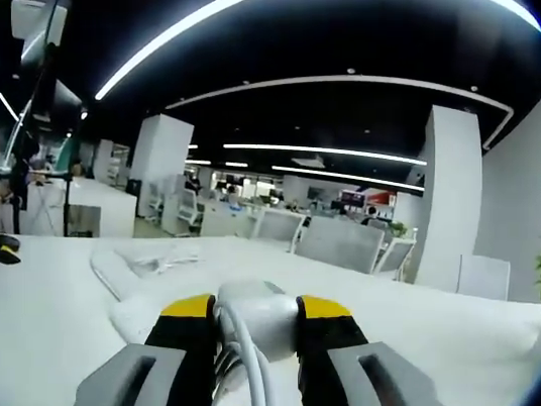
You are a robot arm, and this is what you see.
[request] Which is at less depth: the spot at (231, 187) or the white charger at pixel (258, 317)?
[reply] white charger at pixel (258, 317)
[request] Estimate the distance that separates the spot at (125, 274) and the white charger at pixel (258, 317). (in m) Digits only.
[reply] 0.47
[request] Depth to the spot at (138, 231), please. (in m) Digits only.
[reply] 3.30
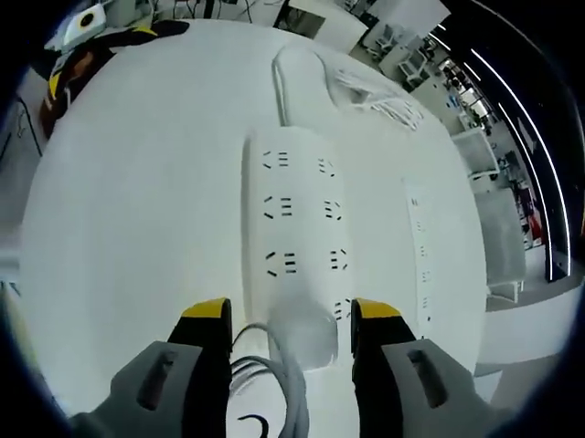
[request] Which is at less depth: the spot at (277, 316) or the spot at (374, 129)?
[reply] spot at (277, 316)
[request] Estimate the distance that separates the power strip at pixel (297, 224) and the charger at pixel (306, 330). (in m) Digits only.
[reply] 0.09
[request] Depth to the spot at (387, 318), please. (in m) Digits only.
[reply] 0.08
